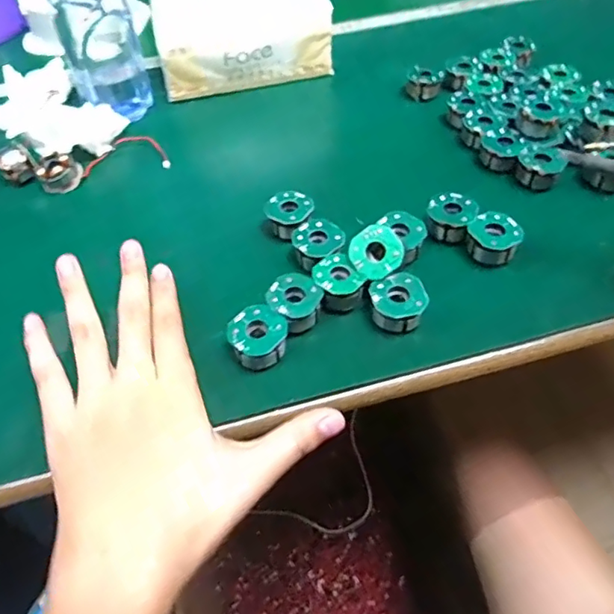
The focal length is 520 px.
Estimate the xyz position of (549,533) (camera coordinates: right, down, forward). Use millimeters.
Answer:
(209, 193, 497)

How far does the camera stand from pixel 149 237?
0.531m

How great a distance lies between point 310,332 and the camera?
31.7 cm

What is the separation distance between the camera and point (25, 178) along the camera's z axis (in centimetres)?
40.0

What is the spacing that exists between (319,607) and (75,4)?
2.741ft

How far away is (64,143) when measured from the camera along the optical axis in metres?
0.406

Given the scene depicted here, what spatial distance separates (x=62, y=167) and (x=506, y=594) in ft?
1.704

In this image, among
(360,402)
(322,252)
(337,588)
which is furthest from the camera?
(337,588)

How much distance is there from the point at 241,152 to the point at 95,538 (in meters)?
0.416

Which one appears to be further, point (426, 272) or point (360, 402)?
point (426, 272)

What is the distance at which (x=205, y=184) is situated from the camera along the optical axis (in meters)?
0.542

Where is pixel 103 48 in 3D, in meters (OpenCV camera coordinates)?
(-0.170, -0.215, 0.402)

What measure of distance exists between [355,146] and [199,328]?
0.802ft

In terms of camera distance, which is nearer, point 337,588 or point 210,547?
point 210,547

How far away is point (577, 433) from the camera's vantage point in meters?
1.013

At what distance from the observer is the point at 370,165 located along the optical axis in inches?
20.26

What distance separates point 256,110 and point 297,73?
0.066 metres

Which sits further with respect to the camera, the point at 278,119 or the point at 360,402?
the point at 278,119

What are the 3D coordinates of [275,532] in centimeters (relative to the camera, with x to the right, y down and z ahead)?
(-5.4, 35.1, 87.9)

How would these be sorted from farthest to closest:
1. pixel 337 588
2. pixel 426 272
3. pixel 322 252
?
pixel 337 588 > pixel 426 272 > pixel 322 252

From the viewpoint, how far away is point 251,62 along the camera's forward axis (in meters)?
0.456

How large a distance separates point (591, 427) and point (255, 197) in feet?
2.601

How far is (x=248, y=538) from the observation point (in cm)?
89.1
